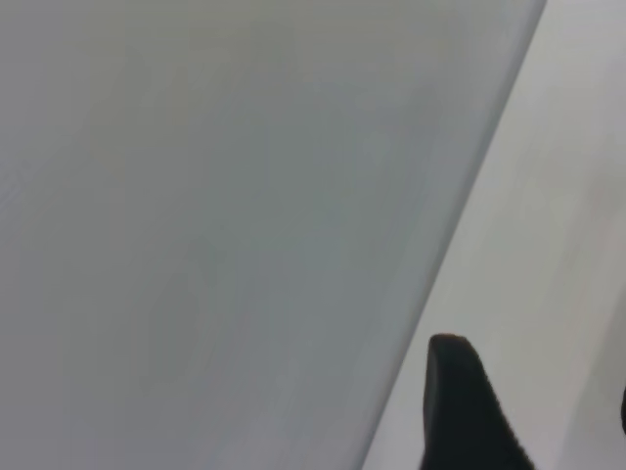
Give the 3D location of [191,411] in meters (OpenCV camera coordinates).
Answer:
(-0.142, 0.188, 0.668)

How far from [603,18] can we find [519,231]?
268 millimetres

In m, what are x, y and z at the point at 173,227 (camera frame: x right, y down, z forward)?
(-0.148, -0.015, 0.608)

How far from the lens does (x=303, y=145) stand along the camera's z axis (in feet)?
2.157

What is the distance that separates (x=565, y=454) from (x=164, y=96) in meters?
0.505

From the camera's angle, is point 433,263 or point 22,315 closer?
point 22,315

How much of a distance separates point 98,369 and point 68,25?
1.065 ft

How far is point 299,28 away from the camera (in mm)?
624

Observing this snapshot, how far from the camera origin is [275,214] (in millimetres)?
661

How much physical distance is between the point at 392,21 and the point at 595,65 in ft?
0.766

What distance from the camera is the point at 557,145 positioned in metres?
0.680

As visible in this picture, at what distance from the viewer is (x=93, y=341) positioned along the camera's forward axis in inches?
23.39

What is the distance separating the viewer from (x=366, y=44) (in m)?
0.666

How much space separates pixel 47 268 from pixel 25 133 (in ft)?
0.404

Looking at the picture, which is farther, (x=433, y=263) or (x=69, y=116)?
(x=433, y=263)

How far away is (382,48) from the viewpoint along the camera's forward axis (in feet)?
2.222

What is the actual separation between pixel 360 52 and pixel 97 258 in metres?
0.354

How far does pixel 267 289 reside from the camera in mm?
678

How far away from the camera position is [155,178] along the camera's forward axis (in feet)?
1.927

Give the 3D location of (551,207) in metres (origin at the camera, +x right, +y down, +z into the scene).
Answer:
(0.253, -0.038, 0.659)
